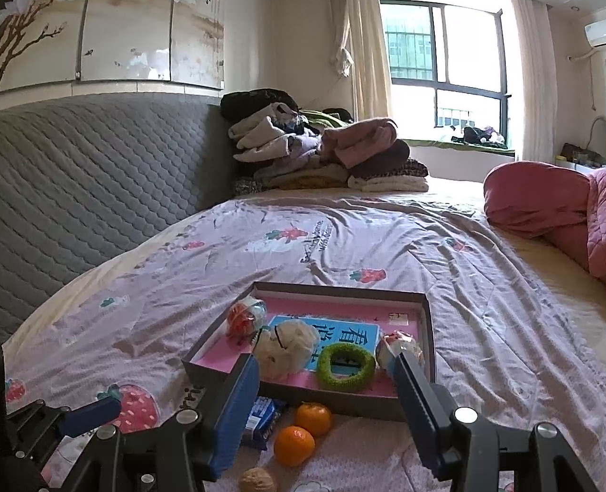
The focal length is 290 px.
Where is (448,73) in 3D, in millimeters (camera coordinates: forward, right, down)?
(2761, 1674, -2176)

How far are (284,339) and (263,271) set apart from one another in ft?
0.912

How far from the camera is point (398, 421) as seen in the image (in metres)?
0.252

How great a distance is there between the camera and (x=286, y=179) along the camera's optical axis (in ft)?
4.788

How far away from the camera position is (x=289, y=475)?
205 mm

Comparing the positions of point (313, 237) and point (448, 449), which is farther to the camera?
point (313, 237)

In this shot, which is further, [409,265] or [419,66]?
[419,66]

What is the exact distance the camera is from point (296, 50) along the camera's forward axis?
8.296 feet

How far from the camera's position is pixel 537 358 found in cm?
27.8

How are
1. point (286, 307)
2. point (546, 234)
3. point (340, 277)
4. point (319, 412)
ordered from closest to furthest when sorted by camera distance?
point (319, 412) → point (286, 307) → point (340, 277) → point (546, 234)

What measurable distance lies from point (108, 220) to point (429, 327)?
941mm

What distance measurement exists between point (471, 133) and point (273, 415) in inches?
129.28

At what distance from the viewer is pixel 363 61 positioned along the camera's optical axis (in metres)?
2.313

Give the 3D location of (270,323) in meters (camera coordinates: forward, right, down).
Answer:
(0.447, -0.052, 0.122)

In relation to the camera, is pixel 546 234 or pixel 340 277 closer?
pixel 340 277

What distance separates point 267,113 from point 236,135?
208 mm

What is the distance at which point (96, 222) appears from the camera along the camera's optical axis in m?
0.748

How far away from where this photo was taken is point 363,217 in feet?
2.903

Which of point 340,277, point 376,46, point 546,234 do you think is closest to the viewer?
point 340,277

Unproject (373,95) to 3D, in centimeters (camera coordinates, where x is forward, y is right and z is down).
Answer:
(240.7, 61.5, -142.6)

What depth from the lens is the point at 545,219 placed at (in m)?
0.634

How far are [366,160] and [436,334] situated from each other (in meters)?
1.061

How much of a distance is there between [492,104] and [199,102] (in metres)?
3.308
